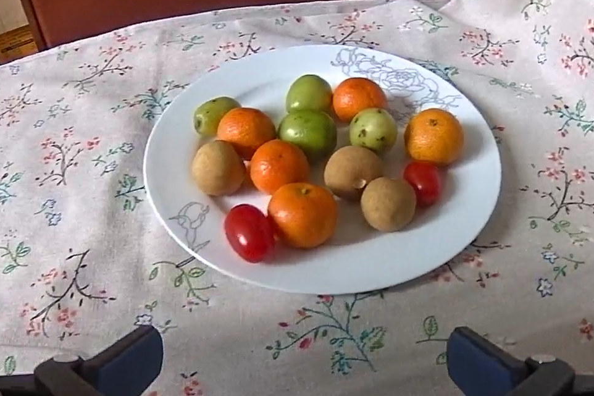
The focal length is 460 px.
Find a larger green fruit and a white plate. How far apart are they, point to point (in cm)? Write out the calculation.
Larger green fruit: at (311, 130), depth ≈ 24.0 cm
White plate: at (363, 257), depth ≈ 21.1 cm
Difference in the image plane ≈ 6.9 cm
Depth difference = 24.0 − 21.1 = 2.9 cm
Distance = √(difference in the image plane² + depth difference²) = √(6.9² + 2.9²) = 7.5 cm
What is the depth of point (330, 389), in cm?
18.2
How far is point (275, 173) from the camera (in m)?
0.23
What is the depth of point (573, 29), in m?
0.27
